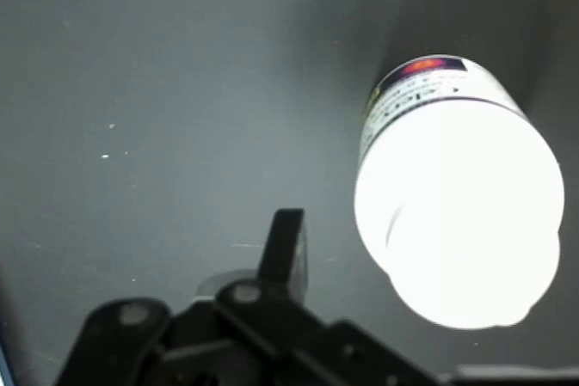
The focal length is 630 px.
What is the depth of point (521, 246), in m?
0.144
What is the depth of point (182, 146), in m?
0.243
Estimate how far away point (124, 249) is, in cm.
26.0
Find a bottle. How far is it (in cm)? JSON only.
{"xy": [461, 174], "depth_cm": 14.7}
